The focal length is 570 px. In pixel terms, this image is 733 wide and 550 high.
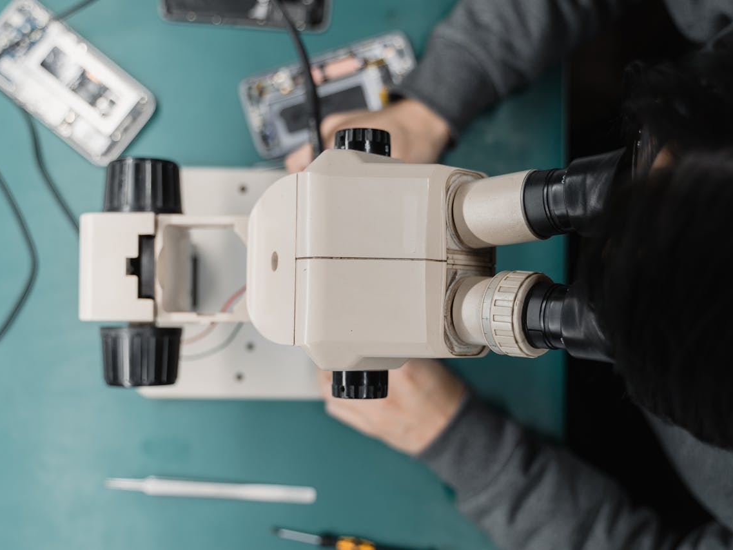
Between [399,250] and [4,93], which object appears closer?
[399,250]

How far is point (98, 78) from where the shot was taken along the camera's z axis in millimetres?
663

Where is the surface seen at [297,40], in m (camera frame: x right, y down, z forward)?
(-0.07, -0.25, 0.60)

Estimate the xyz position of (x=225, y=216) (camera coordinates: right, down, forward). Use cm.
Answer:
(-12, -5, 47)

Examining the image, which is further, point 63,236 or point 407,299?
point 63,236

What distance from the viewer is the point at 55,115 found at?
0.66 metres

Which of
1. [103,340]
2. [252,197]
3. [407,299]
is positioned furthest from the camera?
[252,197]

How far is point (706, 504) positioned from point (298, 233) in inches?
20.4

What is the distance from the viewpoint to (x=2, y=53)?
64 centimetres

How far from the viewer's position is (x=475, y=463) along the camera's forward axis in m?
0.62

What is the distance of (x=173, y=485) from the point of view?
65 centimetres

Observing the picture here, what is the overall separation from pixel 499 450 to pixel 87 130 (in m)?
0.59

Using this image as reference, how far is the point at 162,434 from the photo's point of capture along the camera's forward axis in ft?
2.16

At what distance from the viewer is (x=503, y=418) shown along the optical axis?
2.13 feet

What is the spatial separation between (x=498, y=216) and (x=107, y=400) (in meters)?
0.53

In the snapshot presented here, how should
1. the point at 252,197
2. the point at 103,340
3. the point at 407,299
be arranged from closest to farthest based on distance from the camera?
the point at 407,299 → the point at 103,340 → the point at 252,197

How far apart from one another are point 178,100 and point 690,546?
75cm

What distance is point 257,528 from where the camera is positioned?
66 centimetres

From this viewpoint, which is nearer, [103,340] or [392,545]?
[103,340]

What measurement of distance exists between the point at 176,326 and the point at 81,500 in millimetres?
298

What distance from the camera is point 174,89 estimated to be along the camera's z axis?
67 cm

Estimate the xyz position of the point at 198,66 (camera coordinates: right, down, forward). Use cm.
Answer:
(-20, -25, 68)

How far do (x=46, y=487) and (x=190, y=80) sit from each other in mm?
505
